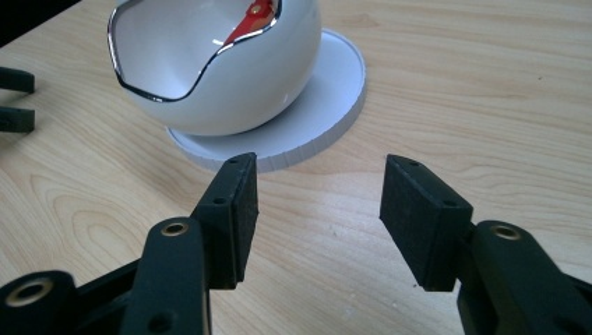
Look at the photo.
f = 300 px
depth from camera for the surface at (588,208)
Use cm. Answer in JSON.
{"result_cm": 15.5}
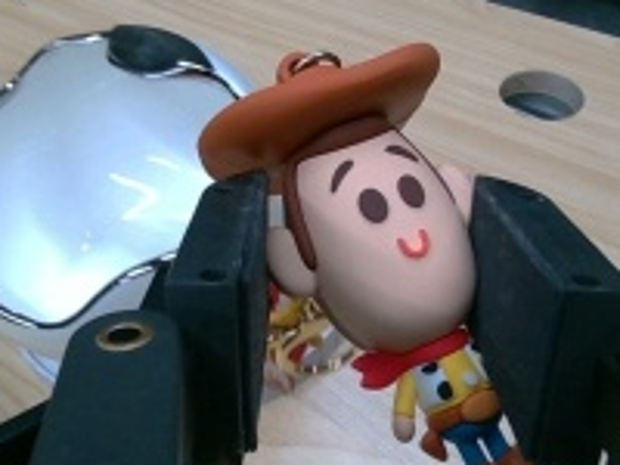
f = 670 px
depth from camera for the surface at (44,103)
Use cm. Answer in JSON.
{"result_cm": 28.7}
